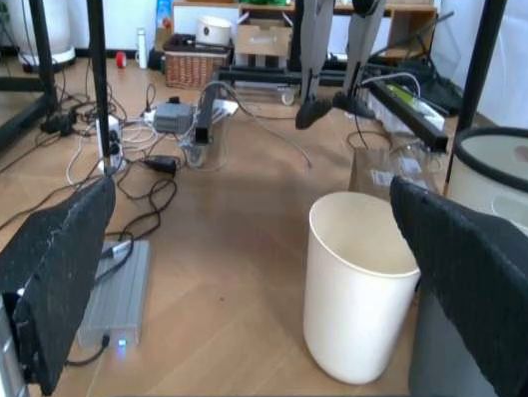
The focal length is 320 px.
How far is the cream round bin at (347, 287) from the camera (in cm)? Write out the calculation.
Real size ~ 19.6 cm
Endpoints: (305, 285), (413, 292)
Size in the image = sqrt((413 - 305)**2 + (292 - 285)**2) = 108 px
Distance from the camera = focal length * real size / size in the image = 320 * 19.6 / 108 = 58.1 cm
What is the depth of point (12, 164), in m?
1.34
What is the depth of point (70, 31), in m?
2.64
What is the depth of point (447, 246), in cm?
8.9
